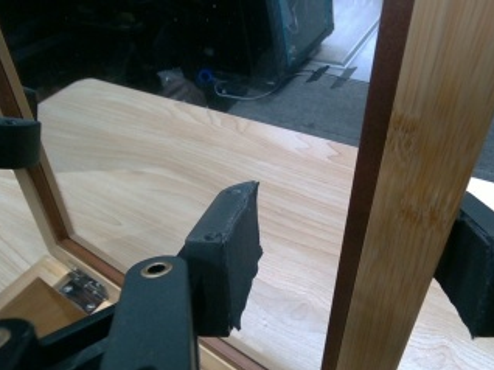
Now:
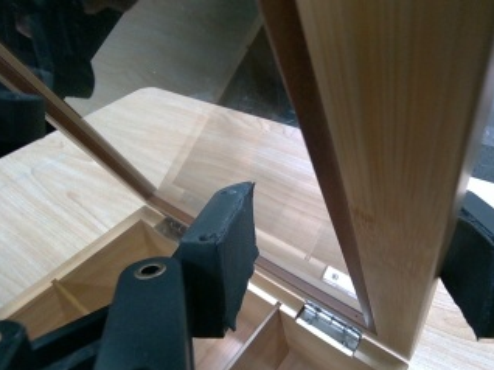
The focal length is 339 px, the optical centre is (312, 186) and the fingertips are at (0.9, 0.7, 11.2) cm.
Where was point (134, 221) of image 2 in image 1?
[30, 280]
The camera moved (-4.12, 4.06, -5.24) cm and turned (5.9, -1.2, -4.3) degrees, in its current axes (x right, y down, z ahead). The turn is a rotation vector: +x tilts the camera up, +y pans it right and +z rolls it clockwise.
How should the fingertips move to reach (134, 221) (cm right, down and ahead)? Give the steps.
Same point in image 1: (30, 280)
Lens distortion: small
Corrected for the turn = (30, 280) rotated by (-5.9, 1.2, 4.3) degrees = (26, 295)
Parallax in x = 26 - 134 = -108 px
Pixels from centre = 26 - 312 = -286 px
Depth = (focal length * move right - pixels from centre * move ahead) / parallax = (339 * (-4.12) - (-286) * (-5.24)) / (-108) = (-1396.68 - 1498.64) / (-108) = -2895.32 / (-108) = 26.8 cm
Right of the camera ~ -14.2 cm
Down from the camera ~ 2.8 cm
From the fingertips = (right, down, depth) - fingertips = (-14.2, 2.8, 26.8) - (0.9, 0.7, 11.2) = (-15.1, 2.1, 15.6) cm
Would the fingertips close on that exact spot? no
